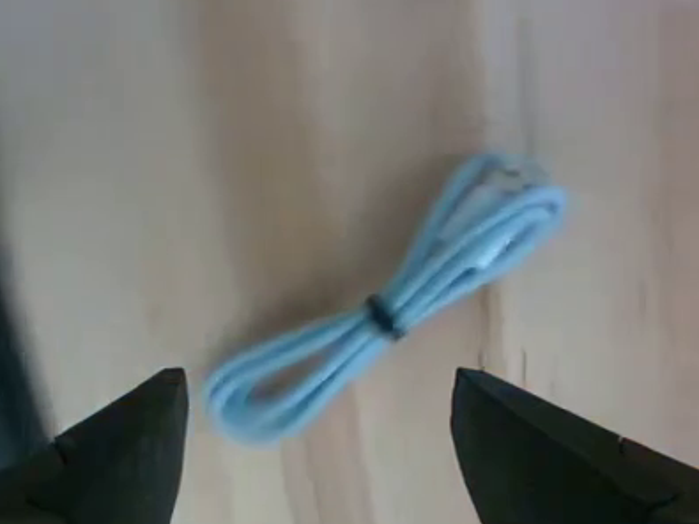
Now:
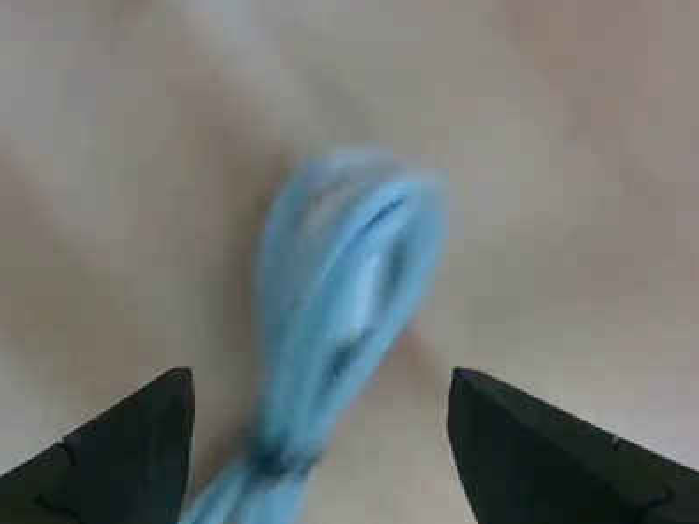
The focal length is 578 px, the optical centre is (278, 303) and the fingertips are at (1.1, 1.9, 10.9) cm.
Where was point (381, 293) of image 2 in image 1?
[501, 253]
